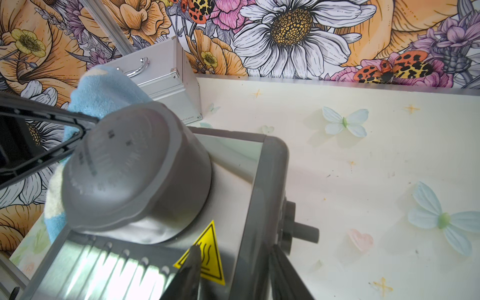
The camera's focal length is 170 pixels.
For someone facing the lens head-on, which arm, left or right, could reach the cloth near [105, 92] without crossing their body?
right
To drag the cloth near [105, 92] toward the middle of the image, which side of it do you hold, right or left?
right
